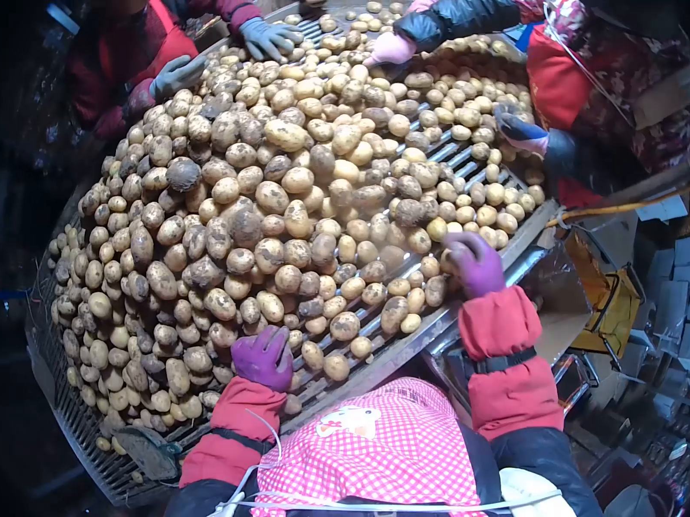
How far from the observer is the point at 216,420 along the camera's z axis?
13.29 inches

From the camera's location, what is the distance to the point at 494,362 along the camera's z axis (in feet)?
0.974

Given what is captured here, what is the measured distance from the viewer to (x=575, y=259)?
608mm

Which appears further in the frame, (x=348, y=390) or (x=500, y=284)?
(x=348, y=390)

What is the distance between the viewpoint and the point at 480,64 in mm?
538

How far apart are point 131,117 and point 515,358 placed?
1.066 m

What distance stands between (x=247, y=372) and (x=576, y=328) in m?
0.740

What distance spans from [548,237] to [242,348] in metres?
0.642

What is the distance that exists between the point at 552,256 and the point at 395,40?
0.593 meters

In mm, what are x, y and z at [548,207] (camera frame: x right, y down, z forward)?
(451, -118, 457)

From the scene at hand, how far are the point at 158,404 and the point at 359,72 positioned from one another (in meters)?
0.852

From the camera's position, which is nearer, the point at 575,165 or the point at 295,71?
the point at 575,165

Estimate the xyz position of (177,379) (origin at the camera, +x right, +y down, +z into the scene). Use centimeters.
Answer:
(-33.3, 23.3, 40.8)

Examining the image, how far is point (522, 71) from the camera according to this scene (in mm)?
526

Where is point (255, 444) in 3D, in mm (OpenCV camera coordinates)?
(-149, 292, 328)

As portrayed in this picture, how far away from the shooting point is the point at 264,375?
1.299 ft

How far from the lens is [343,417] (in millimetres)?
256

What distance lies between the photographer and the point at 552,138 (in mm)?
363

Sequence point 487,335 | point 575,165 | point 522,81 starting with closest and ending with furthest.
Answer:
point 487,335, point 575,165, point 522,81

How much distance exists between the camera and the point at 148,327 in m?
0.404

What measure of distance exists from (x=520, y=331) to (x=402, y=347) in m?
0.209

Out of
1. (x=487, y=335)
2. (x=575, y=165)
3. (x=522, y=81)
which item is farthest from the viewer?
(x=522, y=81)
